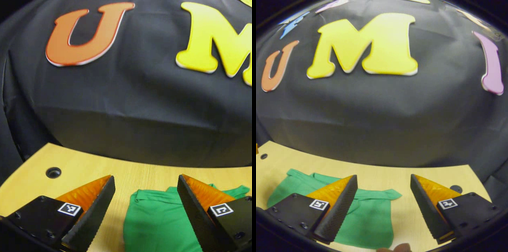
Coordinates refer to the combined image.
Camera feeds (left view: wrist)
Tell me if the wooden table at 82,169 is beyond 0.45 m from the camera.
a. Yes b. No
b
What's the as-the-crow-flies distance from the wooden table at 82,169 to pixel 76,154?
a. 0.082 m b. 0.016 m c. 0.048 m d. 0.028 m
a
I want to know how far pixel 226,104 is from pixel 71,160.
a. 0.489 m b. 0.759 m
a
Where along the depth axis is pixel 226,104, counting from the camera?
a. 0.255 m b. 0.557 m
a
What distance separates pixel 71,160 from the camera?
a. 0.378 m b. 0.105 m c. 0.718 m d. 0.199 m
a
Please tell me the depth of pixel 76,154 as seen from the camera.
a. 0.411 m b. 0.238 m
a
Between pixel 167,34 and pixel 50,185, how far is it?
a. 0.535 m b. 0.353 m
a
